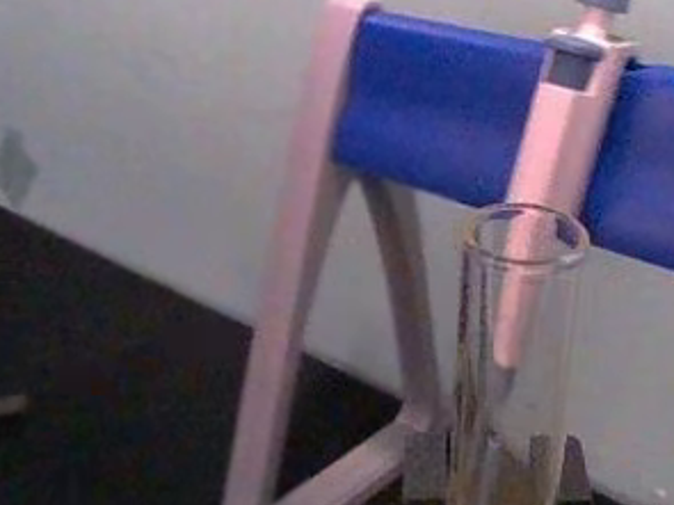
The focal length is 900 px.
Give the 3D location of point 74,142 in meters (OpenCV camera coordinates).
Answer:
(-0.216, -0.093, 0.773)

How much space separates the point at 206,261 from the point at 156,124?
4.32 inches

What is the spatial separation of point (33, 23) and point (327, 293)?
0.355m

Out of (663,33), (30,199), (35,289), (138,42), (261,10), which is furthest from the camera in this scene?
(30,199)

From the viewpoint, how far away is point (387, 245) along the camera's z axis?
467 mm

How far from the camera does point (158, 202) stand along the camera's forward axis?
718 millimetres

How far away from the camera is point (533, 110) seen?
0.975 feet

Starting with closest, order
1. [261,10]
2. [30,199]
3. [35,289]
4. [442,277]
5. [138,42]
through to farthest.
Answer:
[442,277] → [261,10] → [138,42] → [35,289] → [30,199]

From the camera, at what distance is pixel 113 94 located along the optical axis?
2.347ft

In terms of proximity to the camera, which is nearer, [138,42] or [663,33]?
[663,33]

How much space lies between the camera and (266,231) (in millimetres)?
641

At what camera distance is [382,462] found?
20.16 inches

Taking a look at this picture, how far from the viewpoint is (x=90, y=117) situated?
2.449 feet

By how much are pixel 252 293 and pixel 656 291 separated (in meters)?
0.318

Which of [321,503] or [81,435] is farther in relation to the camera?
[81,435]

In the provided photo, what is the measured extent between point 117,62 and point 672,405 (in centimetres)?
47.4

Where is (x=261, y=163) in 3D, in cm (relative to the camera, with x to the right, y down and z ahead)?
(-5.0, -6.2, 62.4)

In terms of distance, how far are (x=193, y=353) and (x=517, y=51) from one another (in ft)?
1.245

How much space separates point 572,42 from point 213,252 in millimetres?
444

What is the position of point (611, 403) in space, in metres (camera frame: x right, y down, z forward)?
(0.150, 0.083, 0.486)

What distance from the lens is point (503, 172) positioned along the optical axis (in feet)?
1.110

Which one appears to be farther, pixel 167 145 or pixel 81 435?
pixel 167 145

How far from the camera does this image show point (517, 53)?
13.13 inches
